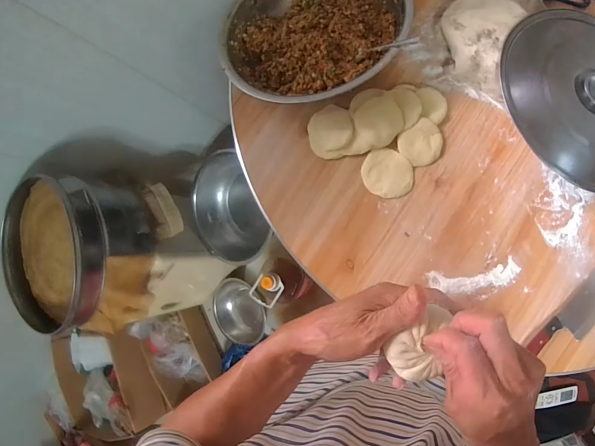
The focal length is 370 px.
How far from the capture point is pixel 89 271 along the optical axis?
738mm

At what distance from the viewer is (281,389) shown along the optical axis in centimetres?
33.6

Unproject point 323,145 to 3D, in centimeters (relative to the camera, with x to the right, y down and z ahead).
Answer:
(4.7, -14.9, 70.6)

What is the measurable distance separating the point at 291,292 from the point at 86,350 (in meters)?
0.971

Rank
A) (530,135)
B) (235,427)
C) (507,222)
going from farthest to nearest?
1. (507,222)
2. (530,135)
3. (235,427)

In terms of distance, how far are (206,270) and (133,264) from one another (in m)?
0.623

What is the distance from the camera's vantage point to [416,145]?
0.650m

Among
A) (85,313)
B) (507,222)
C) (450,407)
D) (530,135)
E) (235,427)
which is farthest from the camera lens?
(85,313)

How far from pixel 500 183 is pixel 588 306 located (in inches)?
11.80

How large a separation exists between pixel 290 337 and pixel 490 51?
22.72 inches

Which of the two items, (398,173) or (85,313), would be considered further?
(85,313)

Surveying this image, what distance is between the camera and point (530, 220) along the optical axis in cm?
58.1

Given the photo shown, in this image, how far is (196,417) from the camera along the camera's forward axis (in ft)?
1.103

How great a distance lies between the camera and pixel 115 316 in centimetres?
84.9

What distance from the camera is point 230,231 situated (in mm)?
1259

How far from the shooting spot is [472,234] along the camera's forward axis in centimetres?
61.6

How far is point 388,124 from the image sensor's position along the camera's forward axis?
654 millimetres

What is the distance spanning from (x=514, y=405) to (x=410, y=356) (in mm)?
97

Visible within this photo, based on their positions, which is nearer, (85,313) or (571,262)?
(571,262)

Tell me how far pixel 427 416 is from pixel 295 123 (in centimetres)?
58.0

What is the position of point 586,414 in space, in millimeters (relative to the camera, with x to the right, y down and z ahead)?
(820, 559, 731)

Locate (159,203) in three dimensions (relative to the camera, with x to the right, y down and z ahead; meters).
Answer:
(-0.395, -0.061, 1.007)
